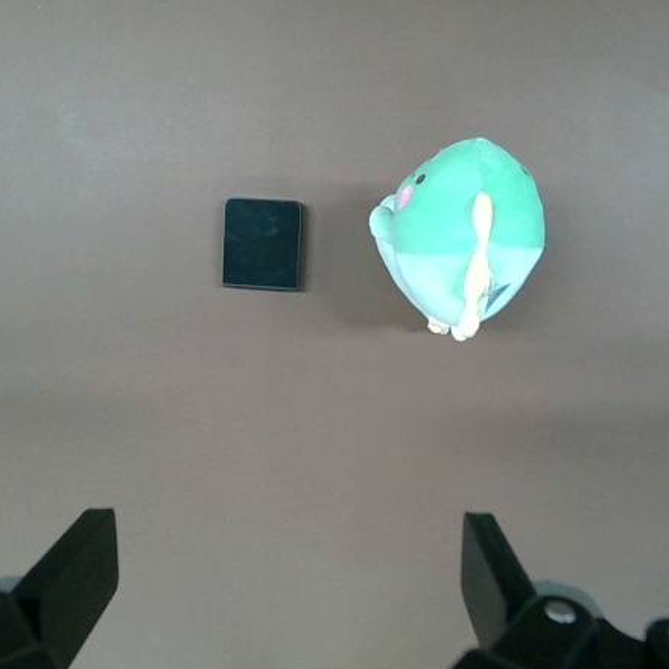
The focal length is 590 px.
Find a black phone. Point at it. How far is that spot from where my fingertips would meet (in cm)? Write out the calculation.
Where the fingertips would meet: at (295, 526), depth ≈ 16.4 cm
Black phone: at (263, 227), depth ≈ 55.2 cm
Forward = object depth − fingertip depth = 55.2 − 16.4 = 38.8 cm
Right of the fingertips ≈ -5.5 cm
Down from the fingertips ≈ -13.9 cm
Straight-line distance = √(forward² + right² + down²) = √(38.8² + (-5.5)² + (-13.9)²) = 41.6 cm
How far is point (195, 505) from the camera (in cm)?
60.9
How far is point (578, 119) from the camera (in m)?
0.522
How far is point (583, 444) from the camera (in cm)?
57.2
